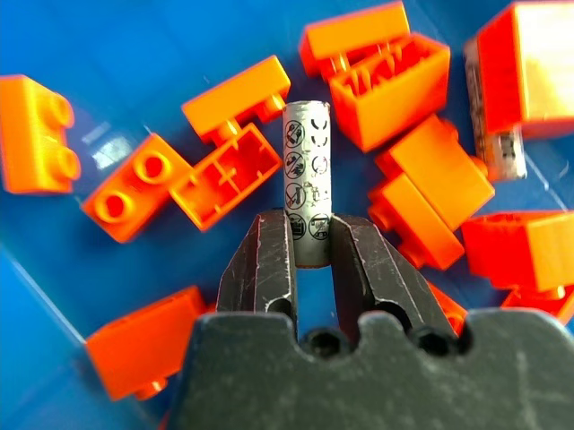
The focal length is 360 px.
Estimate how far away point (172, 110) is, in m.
0.116
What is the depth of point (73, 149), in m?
0.112
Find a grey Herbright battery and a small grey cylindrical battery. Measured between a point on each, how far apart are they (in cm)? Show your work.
Grey Herbright battery: at (500, 151), depth: about 11.1 cm
Small grey cylindrical battery: at (306, 118), depth: about 10.2 cm
Offset in the image plane: about 6.2 cm
Depth offset = 11.1 - 10.2 = 0.9 cm
Straight-line distance = sqrt(offset in the image plane^2 + depth offset^2) = sqrt(6.2^2 + 0.9^2) = 6.3 cm
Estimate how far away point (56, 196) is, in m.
0.111
